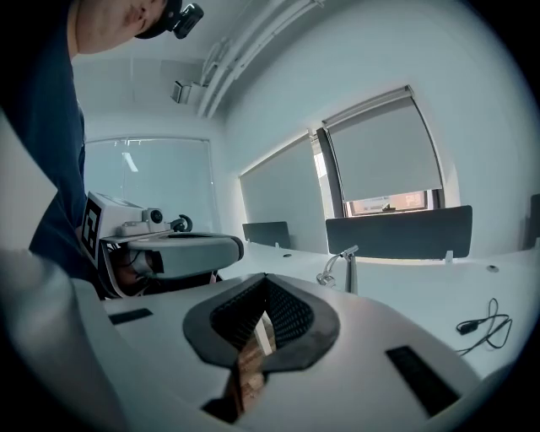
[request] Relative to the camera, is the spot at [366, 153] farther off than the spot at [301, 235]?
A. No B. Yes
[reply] A. No
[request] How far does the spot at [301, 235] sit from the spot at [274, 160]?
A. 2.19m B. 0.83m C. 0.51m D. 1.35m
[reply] B. 0.83m
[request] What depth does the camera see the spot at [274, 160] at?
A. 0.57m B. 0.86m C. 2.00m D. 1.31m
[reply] D. 1.31m
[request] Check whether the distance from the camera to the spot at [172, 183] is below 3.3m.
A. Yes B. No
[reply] A. Yes
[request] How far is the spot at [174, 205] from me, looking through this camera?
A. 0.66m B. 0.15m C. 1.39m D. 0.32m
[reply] C. 1.39m
